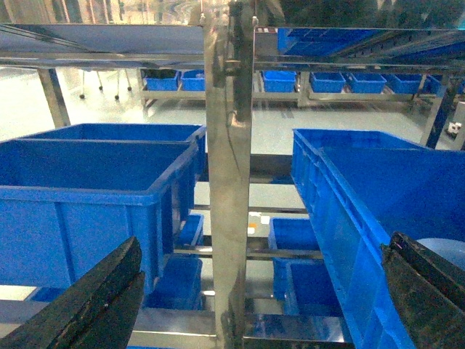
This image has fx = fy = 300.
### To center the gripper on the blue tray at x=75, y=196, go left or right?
Left

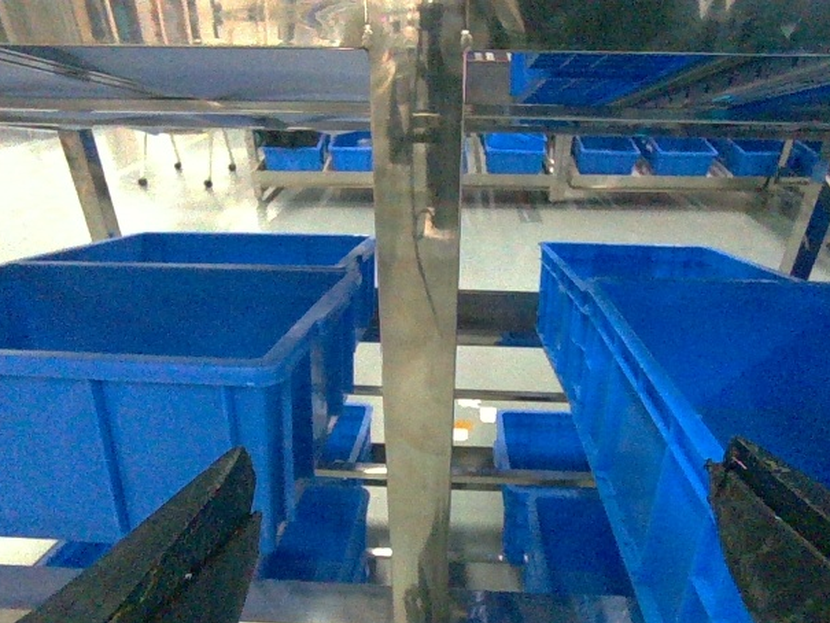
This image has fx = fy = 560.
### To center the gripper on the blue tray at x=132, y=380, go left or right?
Left

